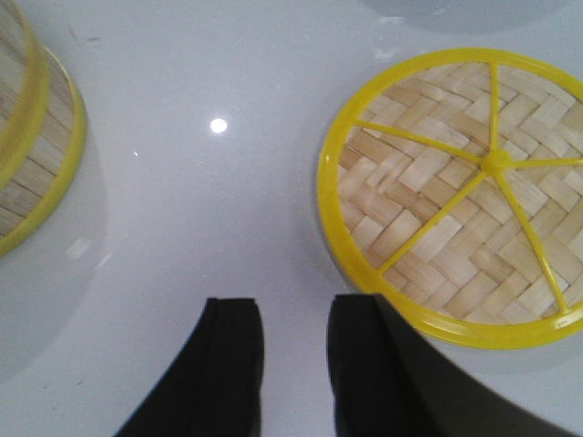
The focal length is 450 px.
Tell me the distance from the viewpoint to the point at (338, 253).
Roughly 0.292 meters
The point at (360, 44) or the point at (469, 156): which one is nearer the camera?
The point at (469, 156)
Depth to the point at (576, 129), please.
Roughly 0.305 meters
